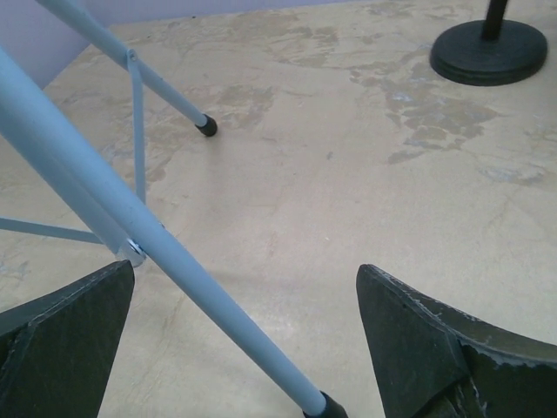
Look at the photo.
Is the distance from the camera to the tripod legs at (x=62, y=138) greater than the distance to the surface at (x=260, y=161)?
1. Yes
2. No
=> 2
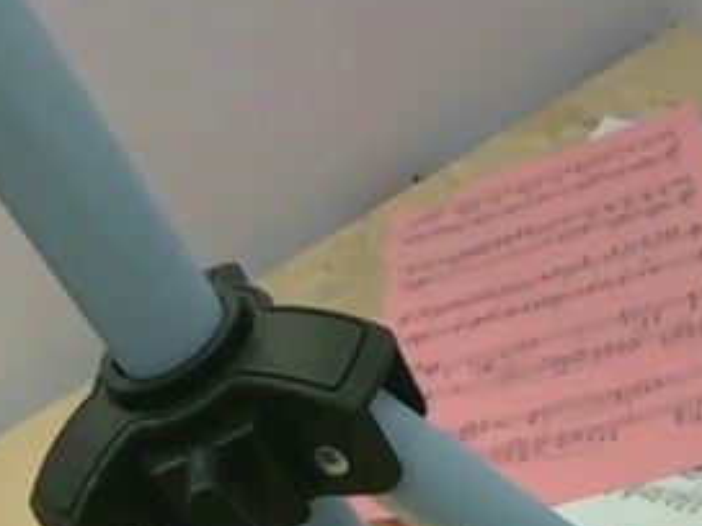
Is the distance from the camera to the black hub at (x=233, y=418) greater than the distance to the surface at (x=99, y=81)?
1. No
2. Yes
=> 1
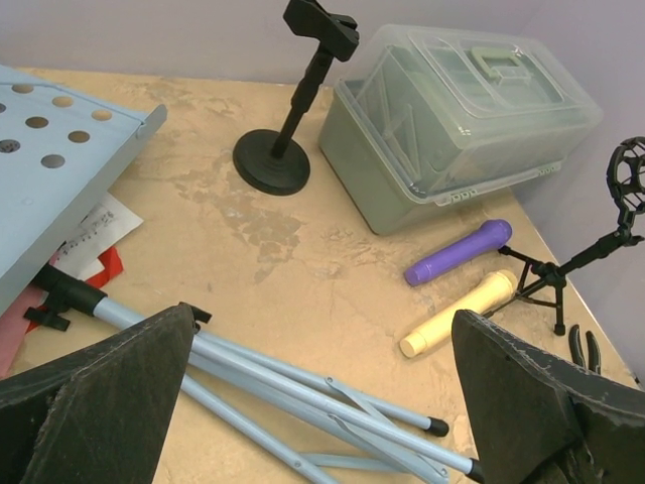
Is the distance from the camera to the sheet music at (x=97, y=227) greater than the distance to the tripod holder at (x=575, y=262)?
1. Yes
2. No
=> 2
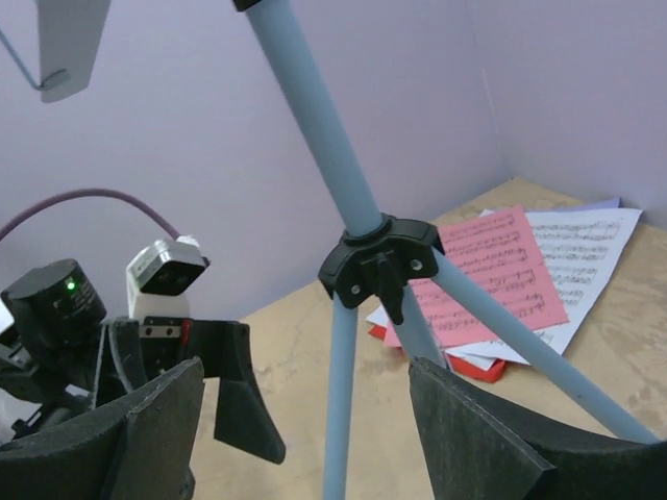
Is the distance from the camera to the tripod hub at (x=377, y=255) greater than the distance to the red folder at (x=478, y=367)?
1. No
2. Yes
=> 1
